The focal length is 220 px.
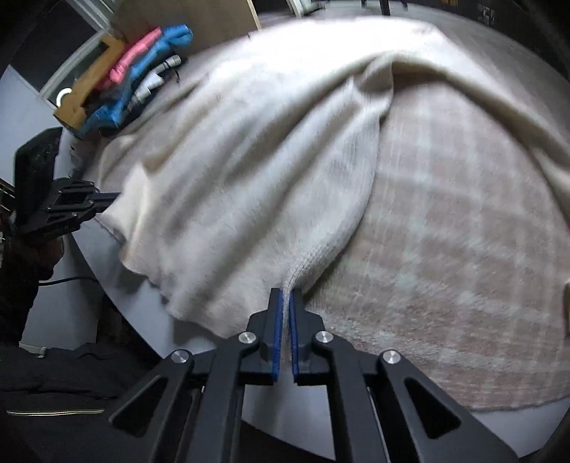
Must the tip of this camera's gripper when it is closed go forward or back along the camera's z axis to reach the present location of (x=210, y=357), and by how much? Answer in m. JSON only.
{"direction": "back", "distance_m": 0.058}

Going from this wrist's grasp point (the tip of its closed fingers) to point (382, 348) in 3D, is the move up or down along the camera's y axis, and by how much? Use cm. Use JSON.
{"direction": "down", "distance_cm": 4.0}

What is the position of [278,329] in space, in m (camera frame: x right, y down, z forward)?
(-0.002, 0.039, 0.086)

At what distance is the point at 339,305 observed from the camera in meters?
0.146

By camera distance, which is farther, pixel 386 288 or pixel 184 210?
pixel 184 210

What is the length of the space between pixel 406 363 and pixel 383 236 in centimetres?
10.3

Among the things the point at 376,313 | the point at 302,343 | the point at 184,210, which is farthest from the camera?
the point at 184,210

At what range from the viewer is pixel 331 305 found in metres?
0.148

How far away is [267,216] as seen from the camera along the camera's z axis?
0.161 m

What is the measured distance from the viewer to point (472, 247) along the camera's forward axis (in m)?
0.118

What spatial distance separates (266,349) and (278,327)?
1.5 cm

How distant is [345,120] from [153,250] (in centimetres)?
21.5

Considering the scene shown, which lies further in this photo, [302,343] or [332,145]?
[332,145]

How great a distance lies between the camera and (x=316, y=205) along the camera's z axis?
0.496 ft

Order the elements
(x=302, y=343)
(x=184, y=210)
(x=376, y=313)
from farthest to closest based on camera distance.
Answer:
(x=184, y=210) → (x=376, y=313) → (x=302, y=343)

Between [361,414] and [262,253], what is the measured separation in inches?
5.06

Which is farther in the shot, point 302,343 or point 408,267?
point 408,267

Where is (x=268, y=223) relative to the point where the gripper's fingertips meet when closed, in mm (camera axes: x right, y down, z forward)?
(-13, -47, 32)

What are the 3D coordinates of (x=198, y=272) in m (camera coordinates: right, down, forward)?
(-0.068, 0.027, 0.162)

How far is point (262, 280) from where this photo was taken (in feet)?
0.497

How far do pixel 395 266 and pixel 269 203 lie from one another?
0.102 m

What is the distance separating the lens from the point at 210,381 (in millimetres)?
55

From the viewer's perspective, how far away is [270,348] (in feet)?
0.244

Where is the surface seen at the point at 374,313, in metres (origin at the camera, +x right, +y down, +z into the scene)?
(0.062, 0.052, 0.136)

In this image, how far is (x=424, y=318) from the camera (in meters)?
0.122

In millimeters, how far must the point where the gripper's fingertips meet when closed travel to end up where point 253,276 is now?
36

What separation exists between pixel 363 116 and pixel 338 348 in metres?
0.175
